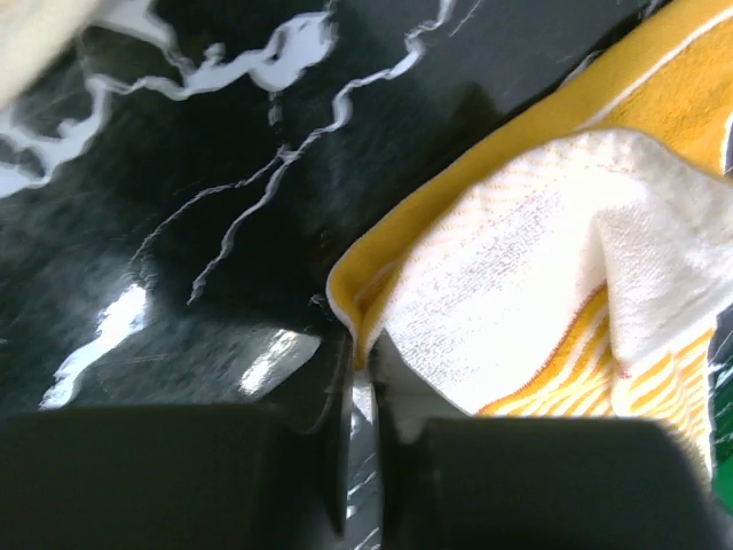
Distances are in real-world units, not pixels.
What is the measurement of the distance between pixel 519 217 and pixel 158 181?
10.3 cm

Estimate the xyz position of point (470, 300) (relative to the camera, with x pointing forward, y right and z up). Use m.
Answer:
(0.151, 0.035, -0.007)

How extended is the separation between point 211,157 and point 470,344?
10.7cm

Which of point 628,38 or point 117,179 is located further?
point 628,38

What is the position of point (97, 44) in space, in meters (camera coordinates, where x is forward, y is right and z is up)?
(0.087, -0.053, 0.046)

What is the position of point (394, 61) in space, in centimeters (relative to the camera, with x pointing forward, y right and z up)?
(11.3, 0.7, 5.5)

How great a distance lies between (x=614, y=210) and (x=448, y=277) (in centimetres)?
6.2

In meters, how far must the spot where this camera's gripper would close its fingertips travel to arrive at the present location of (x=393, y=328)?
0.01

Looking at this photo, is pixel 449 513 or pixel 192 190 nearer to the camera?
pixel 449 513

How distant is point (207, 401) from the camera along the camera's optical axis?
14.6 cm

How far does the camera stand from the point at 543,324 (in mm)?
173

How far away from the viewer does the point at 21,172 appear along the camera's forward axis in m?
0.09

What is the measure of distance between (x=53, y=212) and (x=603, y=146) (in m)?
0.15

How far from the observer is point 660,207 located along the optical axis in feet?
0.50

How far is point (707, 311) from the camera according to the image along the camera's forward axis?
0.18 metres

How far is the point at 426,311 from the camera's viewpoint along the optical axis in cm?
14.7

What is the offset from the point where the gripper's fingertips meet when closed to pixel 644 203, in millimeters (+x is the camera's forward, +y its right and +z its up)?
(0, 95, 45)

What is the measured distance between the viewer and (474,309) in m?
0.15

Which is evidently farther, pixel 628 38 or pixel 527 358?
pixel 527 358

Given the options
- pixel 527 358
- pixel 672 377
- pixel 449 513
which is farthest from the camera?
pixel 672 377

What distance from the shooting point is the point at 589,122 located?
137 mm

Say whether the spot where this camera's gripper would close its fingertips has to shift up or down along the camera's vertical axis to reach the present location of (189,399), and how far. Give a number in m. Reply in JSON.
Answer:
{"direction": "down", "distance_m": 0.019}

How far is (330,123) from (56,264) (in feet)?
0.24

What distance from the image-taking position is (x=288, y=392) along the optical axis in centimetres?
8.7

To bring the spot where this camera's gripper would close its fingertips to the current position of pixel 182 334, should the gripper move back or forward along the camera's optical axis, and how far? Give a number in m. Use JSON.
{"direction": "back", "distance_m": 0.022}

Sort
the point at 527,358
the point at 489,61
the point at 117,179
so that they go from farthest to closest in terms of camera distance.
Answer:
the point at 527,358 → the point at 489,61 → the point at 117,179

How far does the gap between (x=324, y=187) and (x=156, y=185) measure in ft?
0.14
